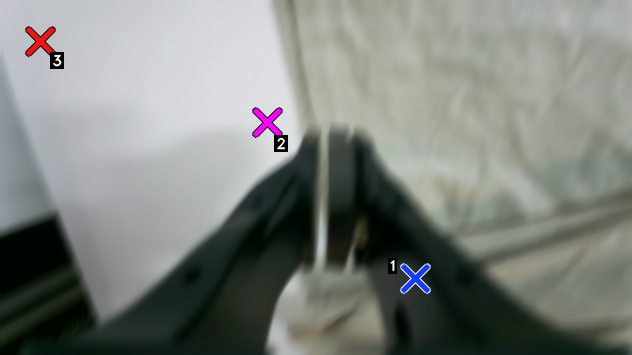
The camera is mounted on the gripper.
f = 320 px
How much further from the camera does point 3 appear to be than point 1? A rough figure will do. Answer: Along the depth axis, point 3 lies beyond point 1 by 18 cm.
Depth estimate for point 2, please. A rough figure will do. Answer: Point 2 lies at roughly 19 cm from the camera.
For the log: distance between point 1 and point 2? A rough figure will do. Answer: distance from point 1 to point 2 is roughly 14 cm
